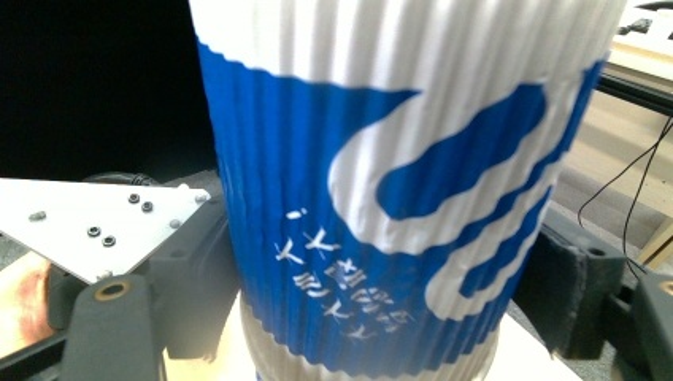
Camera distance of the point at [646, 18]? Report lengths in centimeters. Approx. 138.5cm.
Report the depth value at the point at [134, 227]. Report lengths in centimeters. Approx. 15.5cm.
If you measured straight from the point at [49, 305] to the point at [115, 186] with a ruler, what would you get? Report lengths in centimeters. Approx. 6.7cm.
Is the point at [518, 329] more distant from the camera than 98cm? No.
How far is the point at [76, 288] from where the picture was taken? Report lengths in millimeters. Approx. 168mm.
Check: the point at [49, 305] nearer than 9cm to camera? No.
